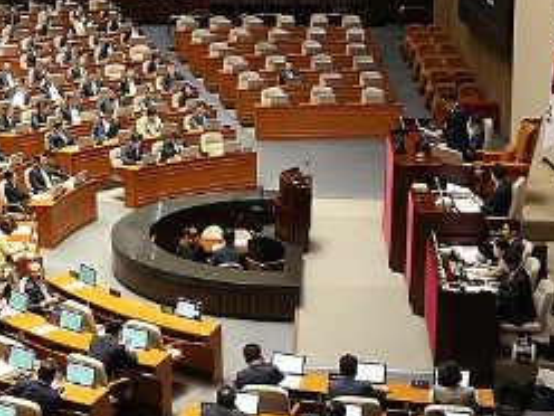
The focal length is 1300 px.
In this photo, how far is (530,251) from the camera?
44.9ft

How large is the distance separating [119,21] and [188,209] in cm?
1502

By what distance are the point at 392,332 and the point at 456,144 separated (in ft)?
18.3

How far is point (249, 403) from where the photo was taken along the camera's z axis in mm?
10921

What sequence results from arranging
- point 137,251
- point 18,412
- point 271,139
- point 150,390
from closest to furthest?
point 18,412 → point 150,390 → point 137,251 → point 271,139

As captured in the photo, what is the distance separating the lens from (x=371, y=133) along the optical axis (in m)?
24.2

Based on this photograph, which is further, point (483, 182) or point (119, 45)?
point (119, 45)

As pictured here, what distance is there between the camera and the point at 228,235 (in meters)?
18.3

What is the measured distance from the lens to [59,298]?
1431 centimetres

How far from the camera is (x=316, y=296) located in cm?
1522

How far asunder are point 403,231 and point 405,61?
651 inches

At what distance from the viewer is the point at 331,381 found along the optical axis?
1142 centimetres

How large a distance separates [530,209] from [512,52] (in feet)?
23.2

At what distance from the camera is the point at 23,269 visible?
1521 centimetres

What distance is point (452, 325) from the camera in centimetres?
1253

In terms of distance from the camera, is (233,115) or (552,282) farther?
(233,115)

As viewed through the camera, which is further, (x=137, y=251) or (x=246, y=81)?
(x=246, y=81)

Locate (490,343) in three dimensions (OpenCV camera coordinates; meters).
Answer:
(2.07, 1.31, 12.57)

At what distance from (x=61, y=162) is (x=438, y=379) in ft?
35.1

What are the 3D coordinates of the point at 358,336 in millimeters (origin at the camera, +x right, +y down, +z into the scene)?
(881, 1389, 14048)

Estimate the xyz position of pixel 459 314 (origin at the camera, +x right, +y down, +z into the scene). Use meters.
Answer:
(1.75, 1.02, 12.51)

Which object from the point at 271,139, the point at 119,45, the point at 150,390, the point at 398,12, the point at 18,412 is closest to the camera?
the point at 18,412

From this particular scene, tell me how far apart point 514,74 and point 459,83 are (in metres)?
5.83
